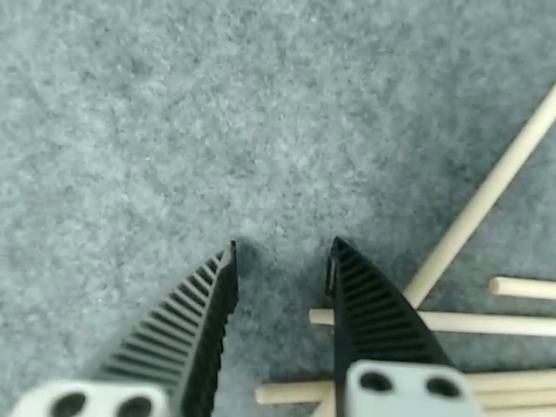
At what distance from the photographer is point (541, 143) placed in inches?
4.63

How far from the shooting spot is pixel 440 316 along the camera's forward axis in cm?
12.1

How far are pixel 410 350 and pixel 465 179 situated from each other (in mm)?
60

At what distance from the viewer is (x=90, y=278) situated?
119mm

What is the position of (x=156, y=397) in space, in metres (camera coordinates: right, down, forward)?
(-0.021, 0.033, 0.069)

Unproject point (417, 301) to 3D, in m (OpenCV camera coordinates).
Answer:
(0.043, 0.028, 0.119)

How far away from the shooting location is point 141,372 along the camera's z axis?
7.8cm

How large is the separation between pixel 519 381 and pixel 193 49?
0.464ft

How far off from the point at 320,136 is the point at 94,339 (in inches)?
3.64

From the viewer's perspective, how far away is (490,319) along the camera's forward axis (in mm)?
122

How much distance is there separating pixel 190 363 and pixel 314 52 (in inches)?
3.43

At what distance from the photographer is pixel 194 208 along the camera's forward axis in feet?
0.383

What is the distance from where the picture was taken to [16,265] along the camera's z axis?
0.386 feet

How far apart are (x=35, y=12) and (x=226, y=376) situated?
4.72 inches

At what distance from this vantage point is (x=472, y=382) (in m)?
0.123

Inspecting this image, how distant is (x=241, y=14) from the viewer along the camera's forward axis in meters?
0.110

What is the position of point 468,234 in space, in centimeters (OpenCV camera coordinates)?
(5.8, 0.8, 11.8)

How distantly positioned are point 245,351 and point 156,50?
0.305 feet
